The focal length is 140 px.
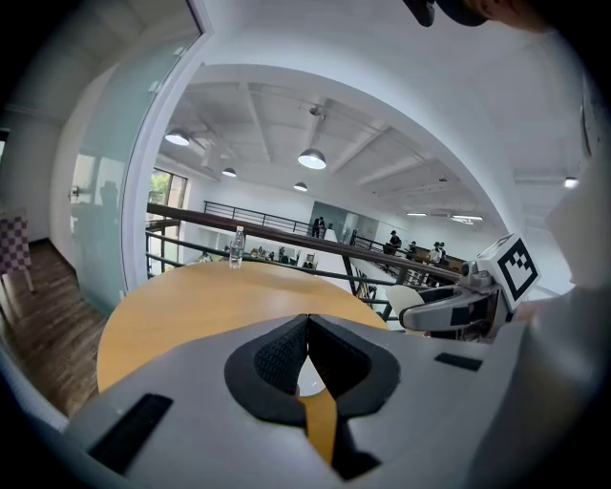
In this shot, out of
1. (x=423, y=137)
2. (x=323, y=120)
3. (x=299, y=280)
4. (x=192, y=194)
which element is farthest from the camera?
(x=192, y=194)

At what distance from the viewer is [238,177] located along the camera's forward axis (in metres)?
5.888

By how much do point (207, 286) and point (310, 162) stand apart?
8.617 feet

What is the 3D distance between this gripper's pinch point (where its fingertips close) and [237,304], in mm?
458

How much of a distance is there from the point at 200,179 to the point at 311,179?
4948mm

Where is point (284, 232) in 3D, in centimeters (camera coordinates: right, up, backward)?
(-14.8, 6.9, -92.0)

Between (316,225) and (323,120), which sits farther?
(316,225)

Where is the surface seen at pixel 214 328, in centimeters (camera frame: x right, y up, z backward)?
(-25.5, -23.5, -32.4)

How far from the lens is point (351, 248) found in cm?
99.5

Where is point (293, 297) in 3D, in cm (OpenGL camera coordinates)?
(-5.8, -23.5, -59.8)

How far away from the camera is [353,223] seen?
6599 millimetres

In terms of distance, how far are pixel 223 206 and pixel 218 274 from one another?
6634 millimetres

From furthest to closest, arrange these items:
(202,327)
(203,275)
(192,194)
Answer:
1. (192,194)
2. (203,275)
3. (202,327)

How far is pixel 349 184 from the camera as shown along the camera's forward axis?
6331 mm

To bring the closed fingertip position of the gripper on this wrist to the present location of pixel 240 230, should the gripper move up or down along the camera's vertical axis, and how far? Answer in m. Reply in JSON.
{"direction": "up", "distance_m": 0.119}

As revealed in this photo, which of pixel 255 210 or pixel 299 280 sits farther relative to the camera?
pixel 255 210

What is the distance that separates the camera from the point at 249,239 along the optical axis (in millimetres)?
5991

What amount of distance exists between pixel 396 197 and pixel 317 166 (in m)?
5.455

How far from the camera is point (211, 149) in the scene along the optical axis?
3.078m

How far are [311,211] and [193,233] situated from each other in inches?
209.38

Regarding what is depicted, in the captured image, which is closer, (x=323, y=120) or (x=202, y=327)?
(x=202, y=327)

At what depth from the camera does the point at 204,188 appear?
554.1 cm

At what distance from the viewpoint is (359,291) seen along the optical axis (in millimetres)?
5337

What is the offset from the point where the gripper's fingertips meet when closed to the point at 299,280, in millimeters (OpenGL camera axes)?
(-51, -154, -679)

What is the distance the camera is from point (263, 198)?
242.76 inches

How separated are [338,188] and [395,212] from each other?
10.822 feet

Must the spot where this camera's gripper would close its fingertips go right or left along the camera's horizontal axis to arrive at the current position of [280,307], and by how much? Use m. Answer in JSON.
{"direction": "left", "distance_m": 0.108}
